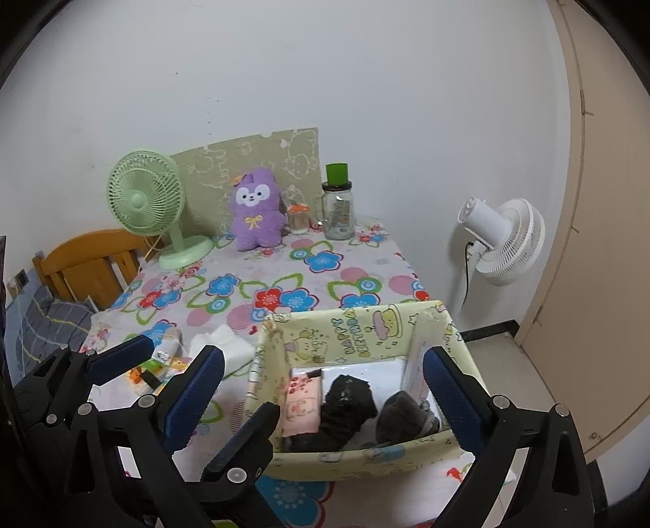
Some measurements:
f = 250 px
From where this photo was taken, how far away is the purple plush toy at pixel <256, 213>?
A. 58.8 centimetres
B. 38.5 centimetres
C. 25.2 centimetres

A.

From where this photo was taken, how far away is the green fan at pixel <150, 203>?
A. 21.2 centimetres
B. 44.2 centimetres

B.

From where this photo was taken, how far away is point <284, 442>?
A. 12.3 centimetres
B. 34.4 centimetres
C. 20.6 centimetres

C.

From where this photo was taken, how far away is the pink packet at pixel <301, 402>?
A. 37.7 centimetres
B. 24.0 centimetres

B.

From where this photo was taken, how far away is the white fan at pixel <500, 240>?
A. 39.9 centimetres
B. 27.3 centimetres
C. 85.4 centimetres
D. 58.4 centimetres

D.

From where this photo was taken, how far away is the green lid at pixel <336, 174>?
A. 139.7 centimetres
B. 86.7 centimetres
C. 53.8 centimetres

C.

